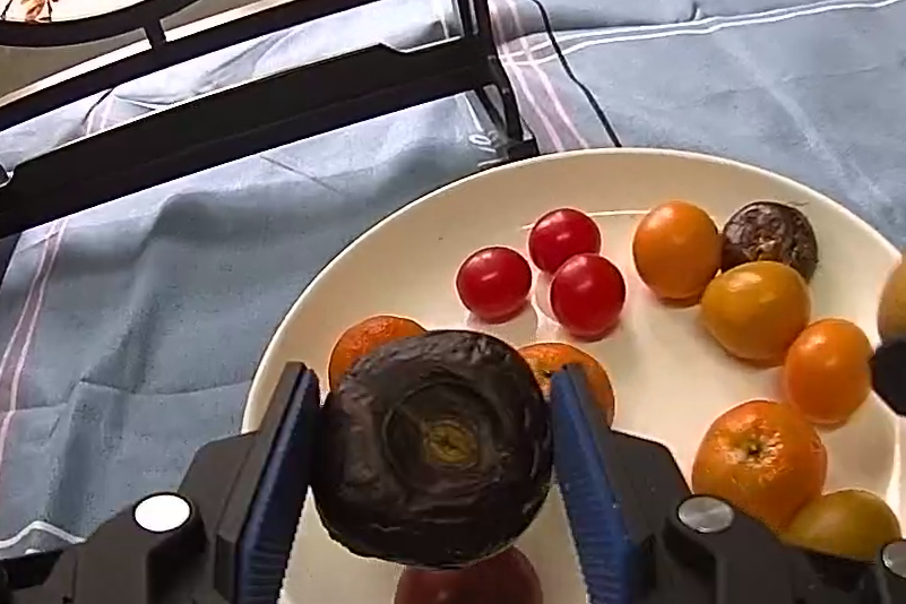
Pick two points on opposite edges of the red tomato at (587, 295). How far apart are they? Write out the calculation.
True span: about 2.9 cm
Edge pixels: (551, 284), (622, 306)
Span in pixels = sqrt((622 - 551)^2 + (306 - 284)^2) = 74 px
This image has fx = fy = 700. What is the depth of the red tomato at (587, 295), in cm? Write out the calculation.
Distance = focal length * true span / span in pixels = 700 * 2.9 / 74 = 27.4 cm
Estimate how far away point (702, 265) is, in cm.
25.8
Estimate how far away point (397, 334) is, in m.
0.244
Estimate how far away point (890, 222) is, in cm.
28.5
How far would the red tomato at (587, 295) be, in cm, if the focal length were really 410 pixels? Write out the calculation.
Distance = focal length * true span / span in pixels = 410 * 2.9 / 74 = 16.1 cm
